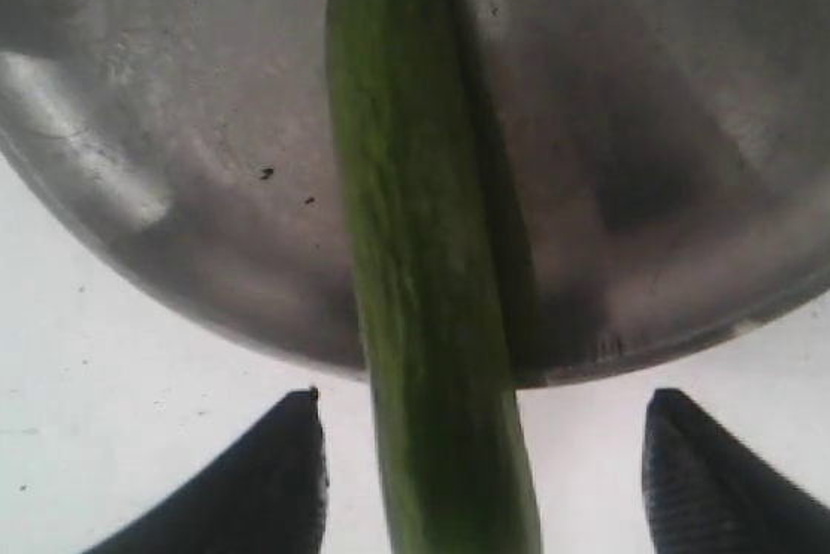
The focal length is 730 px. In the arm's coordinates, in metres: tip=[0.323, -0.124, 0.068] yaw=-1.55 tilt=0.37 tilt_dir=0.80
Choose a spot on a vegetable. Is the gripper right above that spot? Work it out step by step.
Vegetable: pixel (433, 297)
Going straight down, the gripper lands at: (536, 367)
Error right in the picture ≈ -0.019 m
Error up in the picture ≈ 0.017 m
Picture right, in the arm's axes = (cos(yaw), sin(yaw)) = (cos(-1.55), sin(-1.55)) = (0.021, -1.000)
Picture up, in the arm's axes = (-sin(yaw), cos(yaw)) = (1.000, 0.021)
Move = error right · picture right + error up · picture up = -0.019 · (0.021, -1.000) + 0.017 · (1.000, 0.021) = (0.017, 0.019) m
New position = tip + move = (0.323, -0.124) + (0.017, 0.019) = (0.340, -0.105) m
Length of the move = √(0.017² + 0.019²) = 0.025 m
Lined up (within 0.02 m)? 0.025 ≥ 0.02, so no
